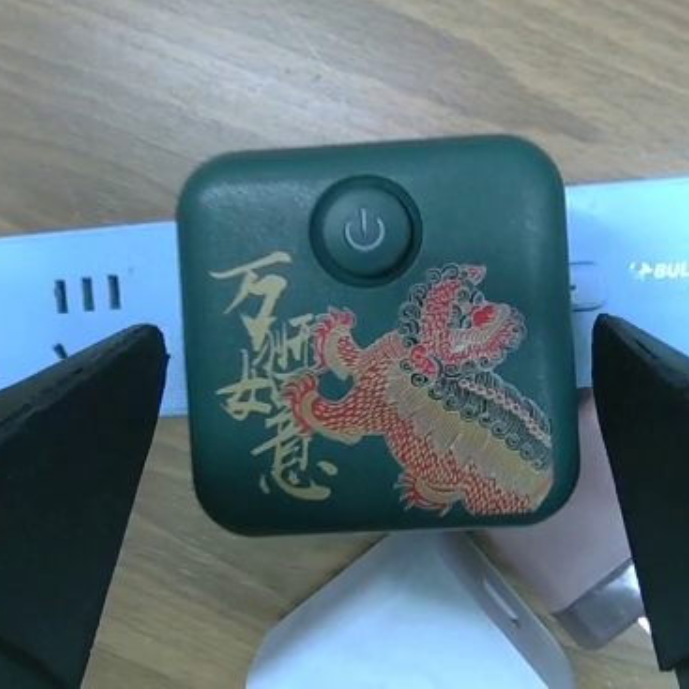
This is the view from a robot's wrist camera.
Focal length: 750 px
Operator: In a mirror-image copy of this photo, is the white charger located at (417,633) to the left or right of the white power strip located at (51,295)?
Robot: Left
Operator: If fog creeps into the image from the top edge, which of the white power strip located at (51,295) or the white charger located at (417,633) is swallowed first?
Robot: The white power strip
Operator: Does the green plug-in adapter located at (370,333) fail to be nearer the camera than the white power strip located at (51,295)?
Robot: No
Operator: Counting objects from the left edge of the photo, would the white power strip located at (51,295) be counted before the green plug-in adapter located at (370,333)?
Robot: Yes
